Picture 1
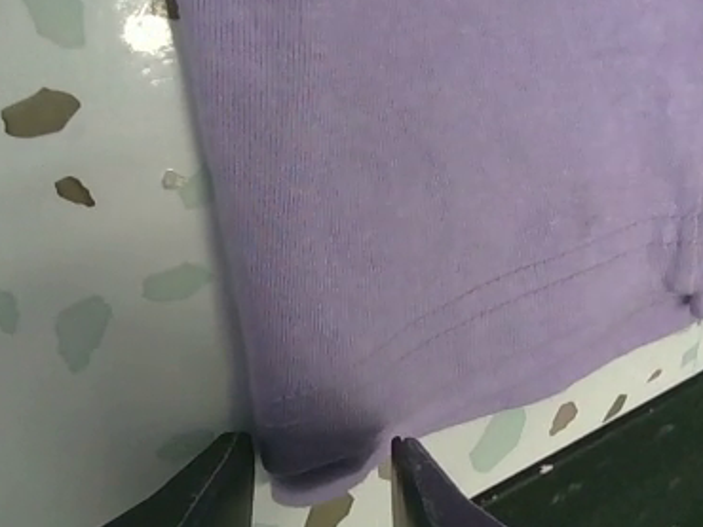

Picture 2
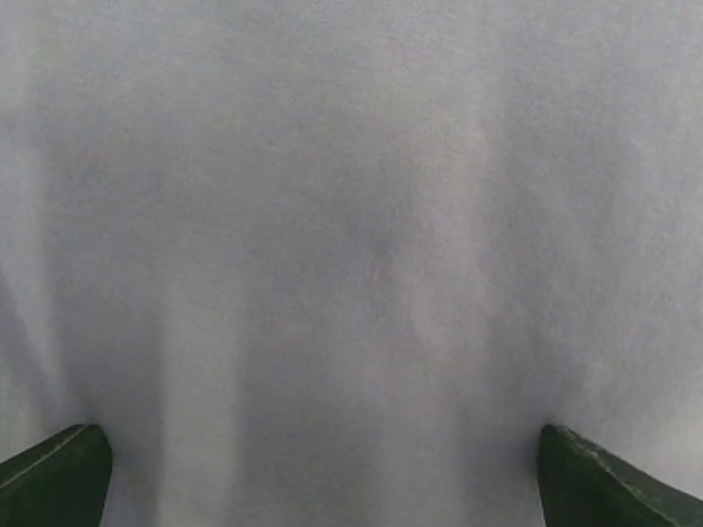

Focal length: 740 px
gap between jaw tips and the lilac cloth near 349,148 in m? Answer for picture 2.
about 0.059 meters
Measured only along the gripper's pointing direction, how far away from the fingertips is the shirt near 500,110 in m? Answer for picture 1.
about 0.039 meters
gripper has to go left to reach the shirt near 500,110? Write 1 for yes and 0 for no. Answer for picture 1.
0
